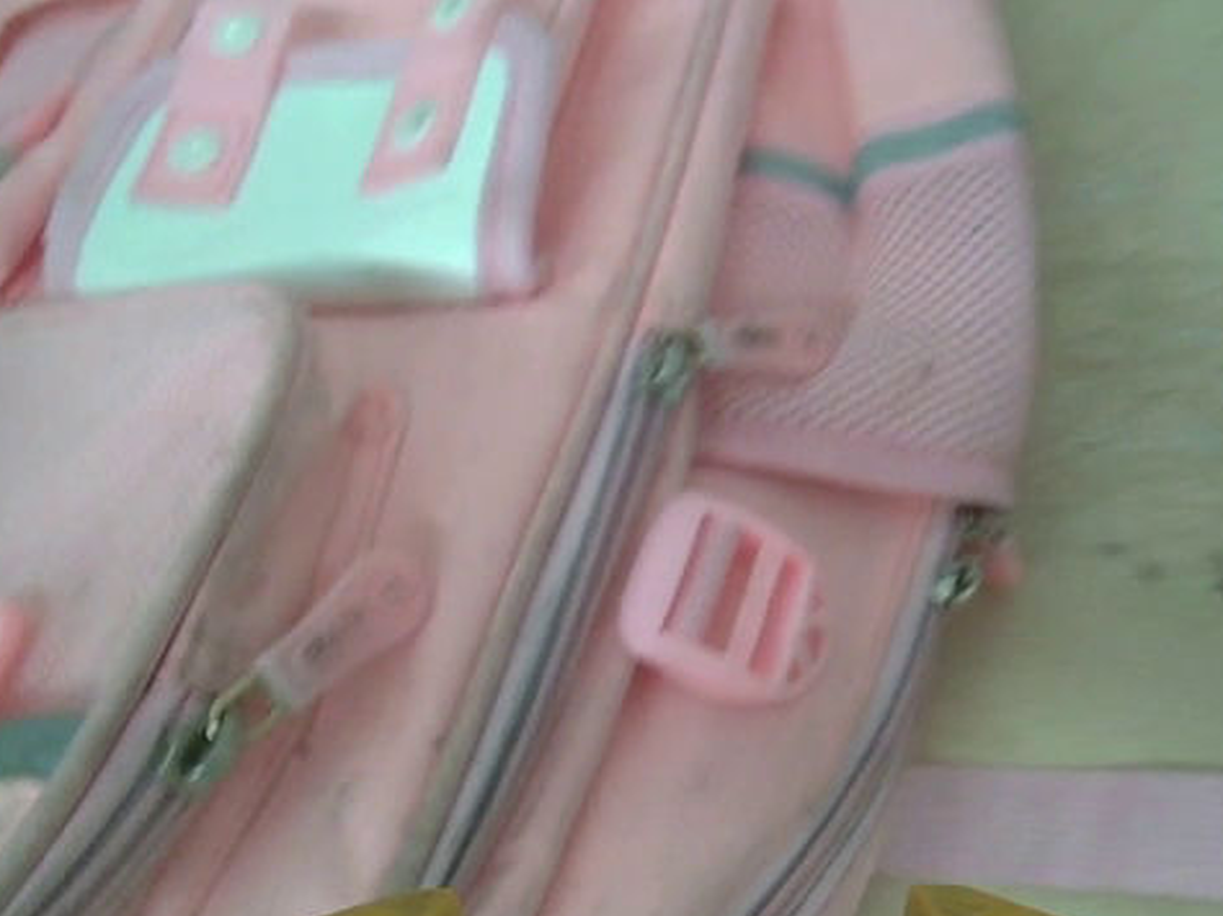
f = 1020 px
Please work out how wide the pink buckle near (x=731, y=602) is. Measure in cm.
3.8

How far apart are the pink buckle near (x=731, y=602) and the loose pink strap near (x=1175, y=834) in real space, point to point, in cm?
11.2

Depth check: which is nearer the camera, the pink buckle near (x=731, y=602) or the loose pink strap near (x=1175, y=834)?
pink buckle

